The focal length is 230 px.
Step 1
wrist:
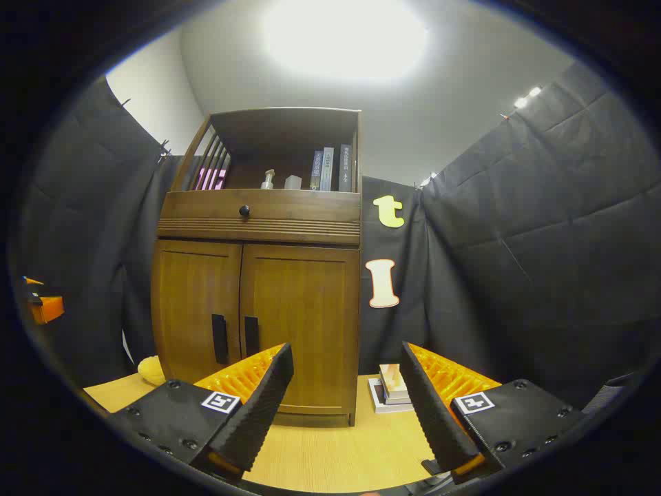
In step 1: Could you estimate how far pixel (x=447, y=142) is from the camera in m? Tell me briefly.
Estimated at 1.611 m.

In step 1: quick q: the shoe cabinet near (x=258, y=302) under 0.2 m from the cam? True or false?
False.

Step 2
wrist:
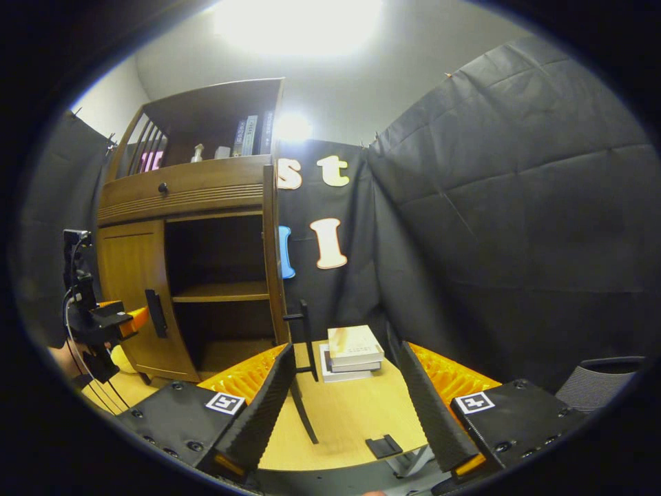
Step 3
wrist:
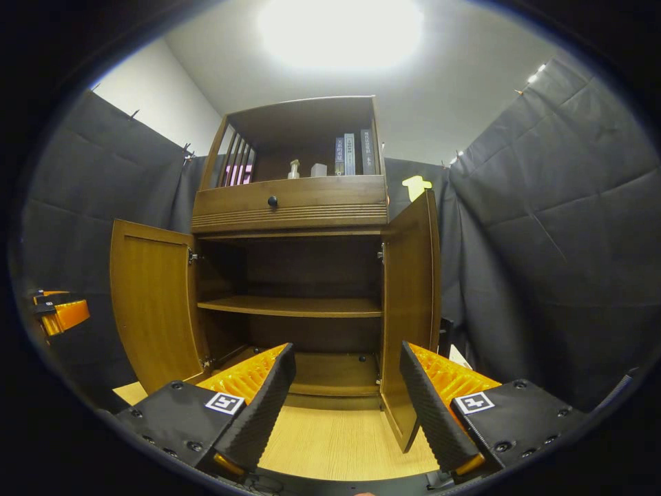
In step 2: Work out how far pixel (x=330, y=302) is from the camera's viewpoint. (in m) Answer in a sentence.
The camera is 1.285 m from pixel (x=330, y=302).

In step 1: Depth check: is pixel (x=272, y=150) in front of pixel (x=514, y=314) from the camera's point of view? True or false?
False.

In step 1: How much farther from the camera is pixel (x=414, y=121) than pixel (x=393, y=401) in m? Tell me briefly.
Around 1.010 m, I think.

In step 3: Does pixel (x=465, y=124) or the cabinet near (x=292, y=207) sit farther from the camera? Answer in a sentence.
The farther one is pixel (x=465, y=124).

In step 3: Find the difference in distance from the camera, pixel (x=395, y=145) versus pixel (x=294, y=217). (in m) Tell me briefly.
Approximately 0.978 m.

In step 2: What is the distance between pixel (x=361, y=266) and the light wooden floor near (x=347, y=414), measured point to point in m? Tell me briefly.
About 0.991 m, straight-line.

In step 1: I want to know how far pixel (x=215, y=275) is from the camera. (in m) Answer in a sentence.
I'd say 0.471 m.

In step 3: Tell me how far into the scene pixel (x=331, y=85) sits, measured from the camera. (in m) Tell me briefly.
About 1.345 m.

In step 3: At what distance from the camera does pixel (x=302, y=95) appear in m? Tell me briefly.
1.466 m, roughly.

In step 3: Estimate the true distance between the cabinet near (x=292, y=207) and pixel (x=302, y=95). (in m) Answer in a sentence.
It comes to 1.656 m.

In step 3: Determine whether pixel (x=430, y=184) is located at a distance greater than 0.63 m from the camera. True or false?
True.

